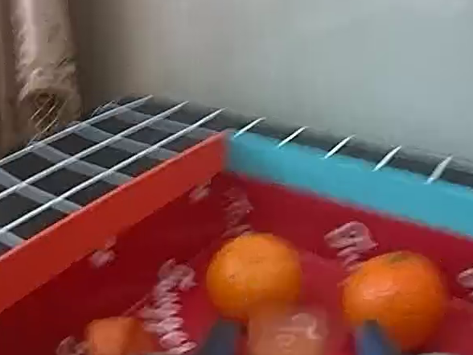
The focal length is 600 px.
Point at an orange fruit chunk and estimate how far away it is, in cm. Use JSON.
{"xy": [398, 291], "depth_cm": 23.4}
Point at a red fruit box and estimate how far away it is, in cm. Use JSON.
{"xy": [134, 252], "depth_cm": 26.4}
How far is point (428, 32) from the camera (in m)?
0.447
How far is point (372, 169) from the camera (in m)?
0.279
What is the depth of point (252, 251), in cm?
24.9
